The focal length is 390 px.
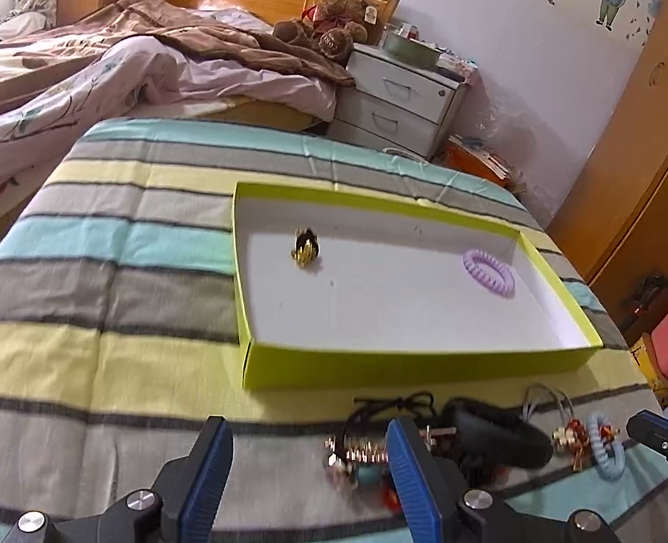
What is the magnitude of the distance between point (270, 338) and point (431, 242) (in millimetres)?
192

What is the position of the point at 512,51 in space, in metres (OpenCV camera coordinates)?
(0.779, -0.989, 1.368)

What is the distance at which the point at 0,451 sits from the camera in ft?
0.339

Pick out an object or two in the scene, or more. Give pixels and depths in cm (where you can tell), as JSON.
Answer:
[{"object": "unmade bed", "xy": [22, 92], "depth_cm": 55.0}, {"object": "teddy bear", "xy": [327, 26]}, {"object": "striped cloth-covered tabletop", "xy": [78, 363], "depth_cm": 15.1}, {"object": "shallow lime-green cardboard tray", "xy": [412, 372], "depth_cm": 19.8}]

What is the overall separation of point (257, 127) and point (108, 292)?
12.05 inches

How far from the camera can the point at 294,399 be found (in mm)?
180

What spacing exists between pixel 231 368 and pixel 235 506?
70 millimetres

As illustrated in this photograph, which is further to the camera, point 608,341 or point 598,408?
point 608,341

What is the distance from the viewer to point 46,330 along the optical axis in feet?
0.511

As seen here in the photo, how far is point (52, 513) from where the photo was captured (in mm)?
97

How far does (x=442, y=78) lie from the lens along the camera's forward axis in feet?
3.875

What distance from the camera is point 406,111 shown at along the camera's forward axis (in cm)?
126.7

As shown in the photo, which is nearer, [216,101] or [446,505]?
[446,505]

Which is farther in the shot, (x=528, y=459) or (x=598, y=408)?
(x=598, y=408)

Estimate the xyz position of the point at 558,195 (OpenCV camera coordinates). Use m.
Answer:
(1.039, -0.382, 1.565)

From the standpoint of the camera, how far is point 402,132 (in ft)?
4.322

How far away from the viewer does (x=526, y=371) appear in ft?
0.785

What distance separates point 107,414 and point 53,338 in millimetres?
53
